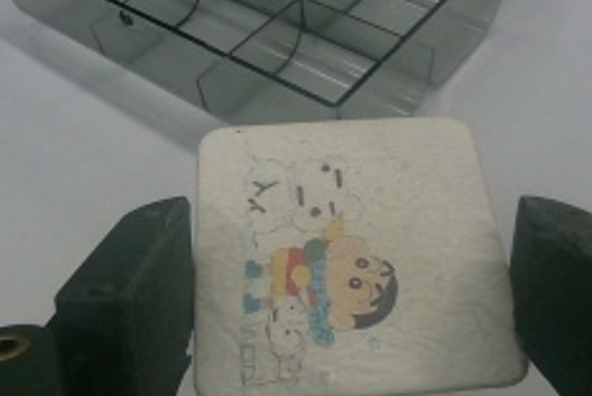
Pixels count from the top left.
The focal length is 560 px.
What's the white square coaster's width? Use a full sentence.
For the white square coaster, the width is 5 cm.
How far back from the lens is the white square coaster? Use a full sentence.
Seen from the camera, the white square coaster lies at a depth of 9 cm.
